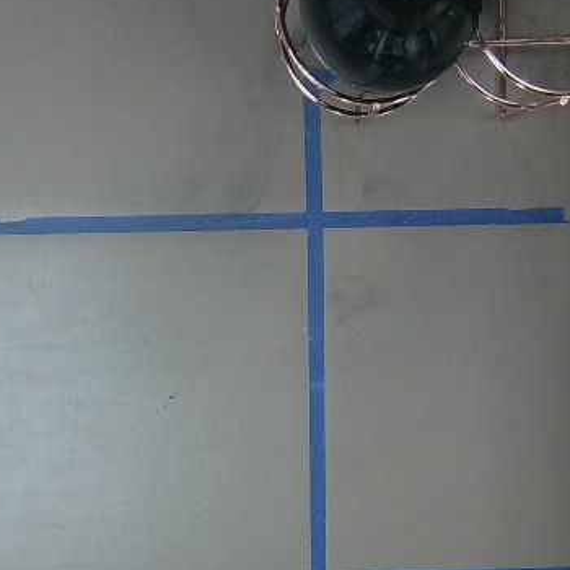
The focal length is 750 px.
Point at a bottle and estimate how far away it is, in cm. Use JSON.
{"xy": [390, 15], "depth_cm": 26.2}
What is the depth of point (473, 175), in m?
0.456
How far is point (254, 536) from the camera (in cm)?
49.7
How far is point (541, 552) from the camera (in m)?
0.504
